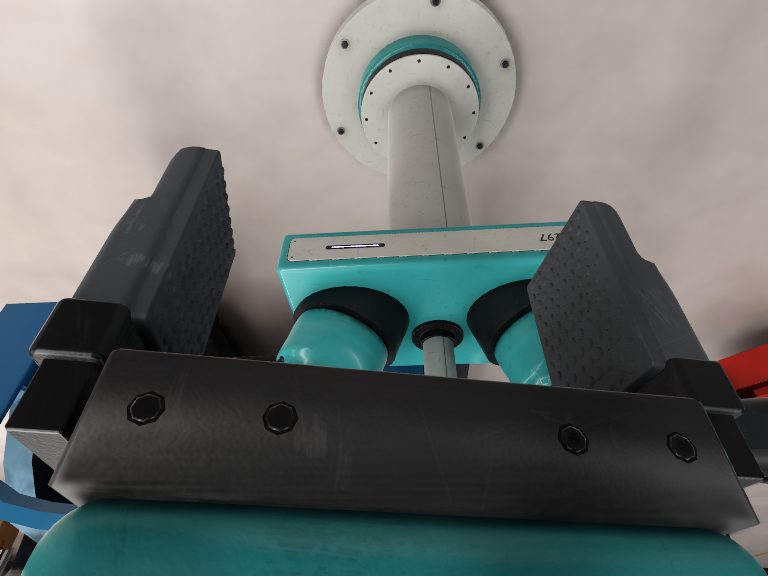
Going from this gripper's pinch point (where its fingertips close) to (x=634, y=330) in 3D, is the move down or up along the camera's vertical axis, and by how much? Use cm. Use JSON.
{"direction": "down", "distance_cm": 2.6}

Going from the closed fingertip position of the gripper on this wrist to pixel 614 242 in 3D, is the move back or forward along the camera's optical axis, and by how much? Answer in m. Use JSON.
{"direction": "back", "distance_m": 0.020}

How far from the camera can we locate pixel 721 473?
6.7cm

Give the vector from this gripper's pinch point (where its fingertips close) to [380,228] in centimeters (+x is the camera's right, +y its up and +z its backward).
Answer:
(-1.7, 20.8, -155.6)

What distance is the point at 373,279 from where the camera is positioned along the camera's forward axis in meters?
0.661

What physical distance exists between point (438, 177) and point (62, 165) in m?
1.341

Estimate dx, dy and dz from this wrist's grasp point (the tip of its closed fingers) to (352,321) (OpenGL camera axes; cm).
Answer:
(-5.0, -6.7, -52.1)

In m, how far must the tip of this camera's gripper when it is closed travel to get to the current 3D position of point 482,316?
0.576

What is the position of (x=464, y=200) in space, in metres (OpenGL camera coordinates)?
(0.159, 0.173, -0.880)

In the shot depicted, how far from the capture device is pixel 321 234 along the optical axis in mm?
689

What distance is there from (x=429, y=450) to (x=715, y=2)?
59.60 inches

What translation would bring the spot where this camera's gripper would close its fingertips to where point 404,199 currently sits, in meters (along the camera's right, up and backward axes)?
(0.036, 0.154, -0.729)

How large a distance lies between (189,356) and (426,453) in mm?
37

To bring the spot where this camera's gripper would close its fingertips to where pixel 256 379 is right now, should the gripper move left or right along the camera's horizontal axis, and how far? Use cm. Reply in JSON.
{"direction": "left", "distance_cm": 2.2}

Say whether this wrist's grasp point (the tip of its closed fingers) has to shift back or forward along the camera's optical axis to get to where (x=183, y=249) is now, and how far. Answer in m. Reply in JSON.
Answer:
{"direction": "back", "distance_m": 0.040}

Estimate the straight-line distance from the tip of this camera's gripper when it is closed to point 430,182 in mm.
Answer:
762

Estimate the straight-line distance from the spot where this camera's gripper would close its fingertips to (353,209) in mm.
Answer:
1515

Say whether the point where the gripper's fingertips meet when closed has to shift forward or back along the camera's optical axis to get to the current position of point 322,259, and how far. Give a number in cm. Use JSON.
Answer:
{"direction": "forward", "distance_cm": 52.2}

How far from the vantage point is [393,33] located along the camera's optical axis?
1122mm

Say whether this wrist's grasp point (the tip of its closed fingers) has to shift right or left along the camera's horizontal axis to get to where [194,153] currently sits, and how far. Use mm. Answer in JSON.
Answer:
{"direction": "left", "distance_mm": 49}
